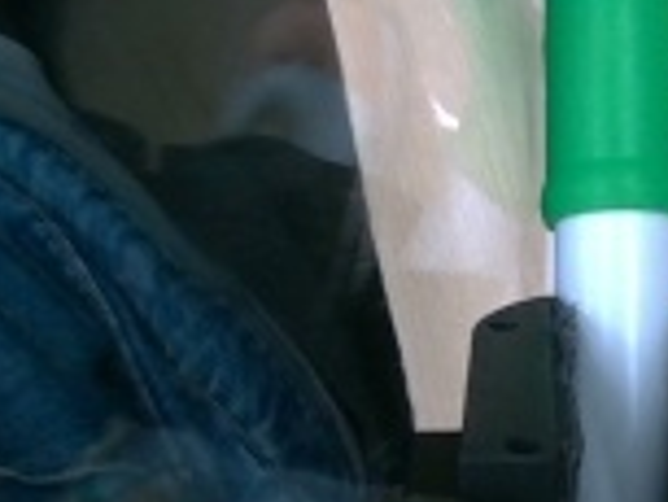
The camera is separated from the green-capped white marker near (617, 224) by 0.106 metres.
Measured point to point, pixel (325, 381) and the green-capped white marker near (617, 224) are 0.214 metres apart.
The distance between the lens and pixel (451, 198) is 0.236 metres.
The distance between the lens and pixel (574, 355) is 0.102 metres.
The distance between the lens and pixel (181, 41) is 0.345 metres.
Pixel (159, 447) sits 0.294 metres from the camera.
